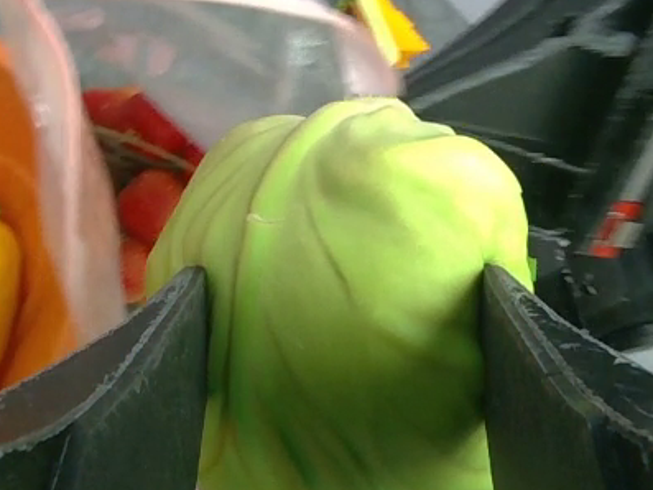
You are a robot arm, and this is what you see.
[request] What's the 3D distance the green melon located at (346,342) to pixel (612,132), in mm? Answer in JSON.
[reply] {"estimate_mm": 118}
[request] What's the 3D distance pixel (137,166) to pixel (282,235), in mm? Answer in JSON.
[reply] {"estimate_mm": 268}
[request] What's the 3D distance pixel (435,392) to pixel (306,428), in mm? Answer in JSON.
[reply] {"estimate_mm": 25}
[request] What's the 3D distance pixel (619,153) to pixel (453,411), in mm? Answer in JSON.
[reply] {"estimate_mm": 108}
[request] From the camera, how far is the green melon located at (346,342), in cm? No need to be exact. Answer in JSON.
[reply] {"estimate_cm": 13}
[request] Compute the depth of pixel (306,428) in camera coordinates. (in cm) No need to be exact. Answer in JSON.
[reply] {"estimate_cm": 14}
